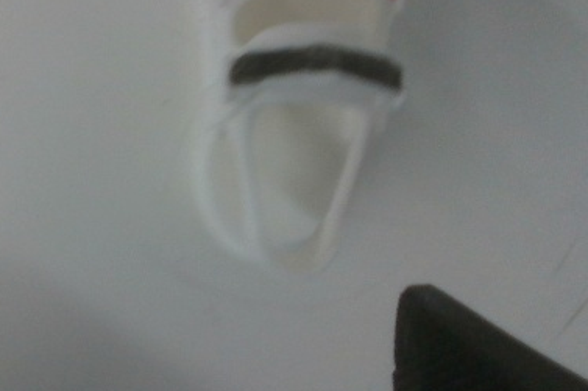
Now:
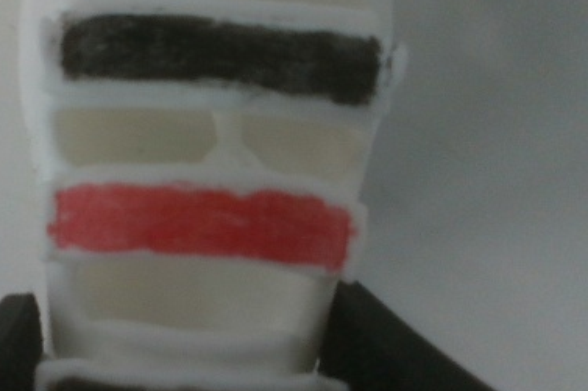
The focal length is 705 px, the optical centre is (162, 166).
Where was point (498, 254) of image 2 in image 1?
[458, 91]
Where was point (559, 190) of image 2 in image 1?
[495, 44]
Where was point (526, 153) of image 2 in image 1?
[471, 16]
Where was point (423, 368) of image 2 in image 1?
on the gripper
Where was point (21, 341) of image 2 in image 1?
on the gripper
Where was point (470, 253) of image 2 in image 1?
[439, 90]
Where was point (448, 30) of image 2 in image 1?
out of view
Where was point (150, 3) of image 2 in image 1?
out of view
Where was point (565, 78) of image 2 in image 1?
out of view
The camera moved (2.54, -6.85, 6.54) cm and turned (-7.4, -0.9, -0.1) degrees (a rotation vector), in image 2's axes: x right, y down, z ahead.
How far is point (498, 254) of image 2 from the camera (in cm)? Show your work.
In image 1: (458, 91)
Lens distortion: small
With the camera's turn undone = (458, 91) rotated by (7.4, 0.9, 0.1) degrees = (478, -3)
Disparity in y = -3 - 254 = -257 px
Pixels from centre = -3 - 166 = -169 px
Depth = (focal length × move down - pixels from centre × move ahead) / disparity = (705 × (-6.85) - (-169) × 6.54) / (-257) = (-4829.25 - (-1105.26)) / (-257) = -3723.99 / (-257) = 14.5 cm
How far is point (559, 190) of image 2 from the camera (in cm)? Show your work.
In image 1: (495, 44)
Lens distortion: small
With the camera's turn undone = (495, 44) rotated by (7.4, 0.9, 0.1) degrees = (520, -53)
Disparity in y = -53 - 190 = -243 px
Pixels from centre = -53 - 166 = -219 px
Depth = (focal length × move down - pixels from centre × move ahead) / disparity = (705 × (-6.85) - (-219) × 6.54) / (-243) = (-4829.25 - (-1432.26)) / (-243) = -3396.99 / (-243) = 14.0 cm
